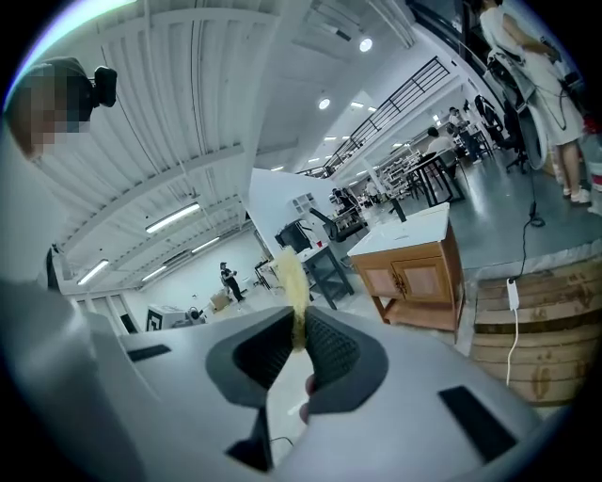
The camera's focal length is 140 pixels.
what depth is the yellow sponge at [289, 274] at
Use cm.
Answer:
12 cm
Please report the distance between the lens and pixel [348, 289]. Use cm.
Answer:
186 cm
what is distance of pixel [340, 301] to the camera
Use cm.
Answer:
190 cm
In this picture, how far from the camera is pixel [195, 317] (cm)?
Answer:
22 cm
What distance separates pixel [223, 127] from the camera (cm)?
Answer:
157 cm
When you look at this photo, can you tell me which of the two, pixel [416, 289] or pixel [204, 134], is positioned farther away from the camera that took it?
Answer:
pixel [204, 134]
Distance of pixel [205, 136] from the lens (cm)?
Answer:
154 cm
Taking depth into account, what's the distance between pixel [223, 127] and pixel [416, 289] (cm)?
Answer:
271 cm
